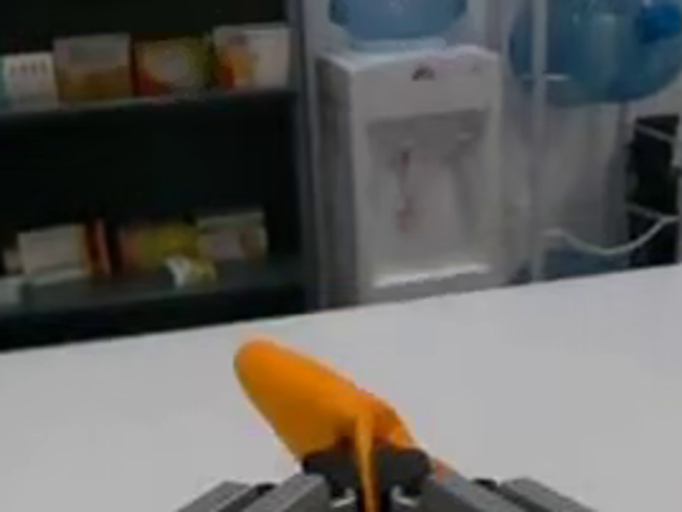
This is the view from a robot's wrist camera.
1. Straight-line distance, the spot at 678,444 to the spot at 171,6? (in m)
About 1.52 m
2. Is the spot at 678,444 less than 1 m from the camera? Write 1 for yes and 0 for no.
1
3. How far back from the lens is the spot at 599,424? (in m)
About 0.51 m
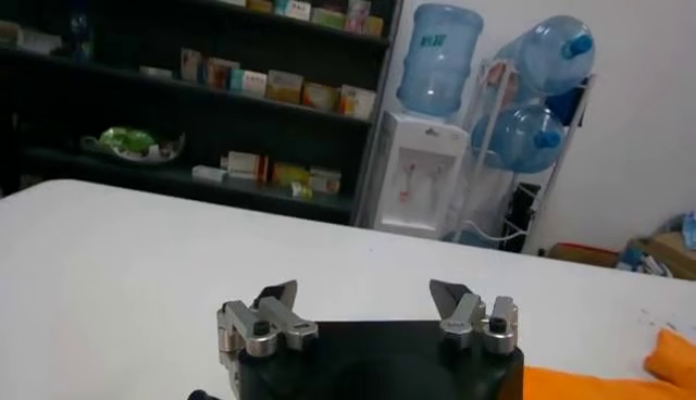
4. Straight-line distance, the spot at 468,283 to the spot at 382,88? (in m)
About 1.21 m
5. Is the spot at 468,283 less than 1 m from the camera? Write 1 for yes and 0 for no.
1
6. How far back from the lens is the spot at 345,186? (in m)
About 1.77 m
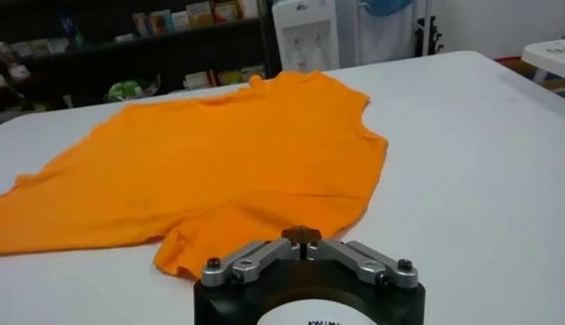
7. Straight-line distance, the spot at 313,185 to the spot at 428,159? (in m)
About 0.13 m
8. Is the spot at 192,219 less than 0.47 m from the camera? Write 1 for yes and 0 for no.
1
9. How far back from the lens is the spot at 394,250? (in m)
About 0.23 m
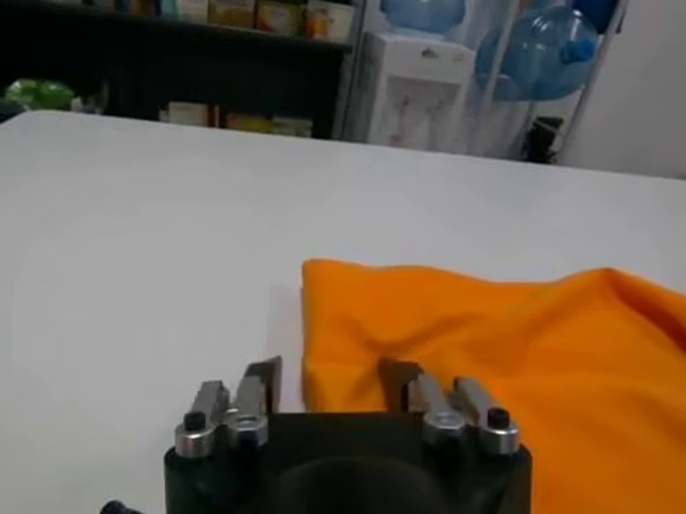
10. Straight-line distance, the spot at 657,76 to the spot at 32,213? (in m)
About 2.33 m
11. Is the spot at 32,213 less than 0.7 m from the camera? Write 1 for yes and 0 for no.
1
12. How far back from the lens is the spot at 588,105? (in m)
About 1.97 m
